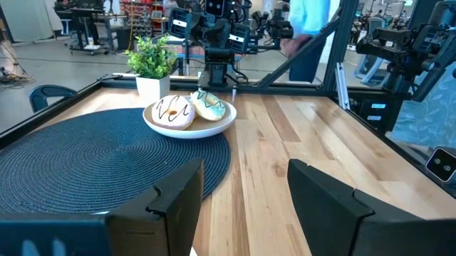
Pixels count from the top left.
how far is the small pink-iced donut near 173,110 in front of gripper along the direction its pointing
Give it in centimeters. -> 36.4 cm.
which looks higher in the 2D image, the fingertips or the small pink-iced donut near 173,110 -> The small pink-iced donut near 173,110.
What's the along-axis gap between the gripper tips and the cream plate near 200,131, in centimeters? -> 30.2 cm.
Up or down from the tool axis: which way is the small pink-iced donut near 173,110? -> Down.
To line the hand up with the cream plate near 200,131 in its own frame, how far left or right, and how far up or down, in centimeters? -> Left: 6.5 cm, down: 9.1 cm.
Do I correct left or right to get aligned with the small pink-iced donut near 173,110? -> Left.
